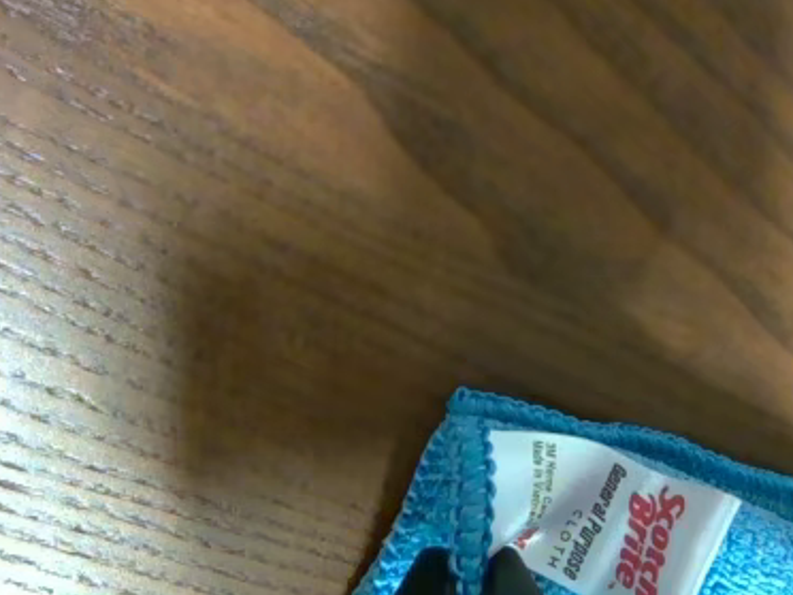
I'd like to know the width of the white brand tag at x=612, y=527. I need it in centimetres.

2.5 cm

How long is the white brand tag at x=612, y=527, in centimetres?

3.7 cm

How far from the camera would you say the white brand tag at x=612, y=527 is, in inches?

4.6 in

